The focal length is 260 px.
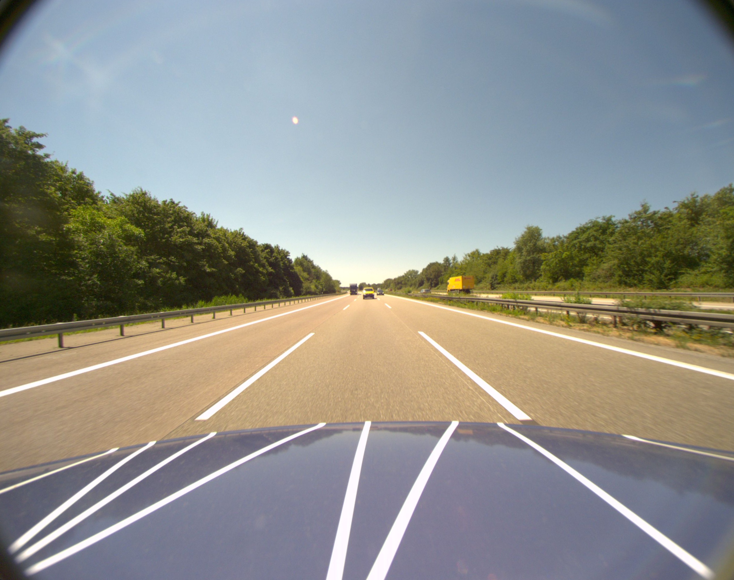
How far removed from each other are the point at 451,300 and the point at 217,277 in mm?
27063

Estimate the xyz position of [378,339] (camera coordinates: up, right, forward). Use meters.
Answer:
(-1.54, 0.35, 8.63)

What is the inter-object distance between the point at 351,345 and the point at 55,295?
692 inches

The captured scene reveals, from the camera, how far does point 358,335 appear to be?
931cm

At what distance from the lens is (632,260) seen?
30.0 meters

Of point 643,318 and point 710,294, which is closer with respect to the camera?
point 643,318

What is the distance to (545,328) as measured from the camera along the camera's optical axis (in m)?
9.96

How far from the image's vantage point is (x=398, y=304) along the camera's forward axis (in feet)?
87.3

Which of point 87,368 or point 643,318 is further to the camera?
point 643,318

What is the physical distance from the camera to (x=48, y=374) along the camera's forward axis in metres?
5.65

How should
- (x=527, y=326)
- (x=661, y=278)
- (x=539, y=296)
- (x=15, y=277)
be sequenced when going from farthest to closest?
(x=539, y=296), (x=661, y=278), (x=15, y=277), (x=527, y=326)

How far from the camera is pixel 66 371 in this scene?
584 centimetres

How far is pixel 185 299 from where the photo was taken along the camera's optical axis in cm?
2447

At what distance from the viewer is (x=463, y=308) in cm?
1911

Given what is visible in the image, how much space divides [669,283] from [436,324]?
32.2m

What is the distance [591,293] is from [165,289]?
45945mm

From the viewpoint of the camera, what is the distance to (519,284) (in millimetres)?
52635

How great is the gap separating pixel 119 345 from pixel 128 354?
2.11 meters

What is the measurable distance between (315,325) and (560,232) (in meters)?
45.4

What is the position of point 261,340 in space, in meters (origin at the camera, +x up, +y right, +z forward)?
(-1.65, -3.73, 8.97)

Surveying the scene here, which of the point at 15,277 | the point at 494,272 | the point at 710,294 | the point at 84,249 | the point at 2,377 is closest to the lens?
the point at 2,377

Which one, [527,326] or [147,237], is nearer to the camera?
[527,326]

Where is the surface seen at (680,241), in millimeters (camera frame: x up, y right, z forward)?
(5278, 32015, 26418)
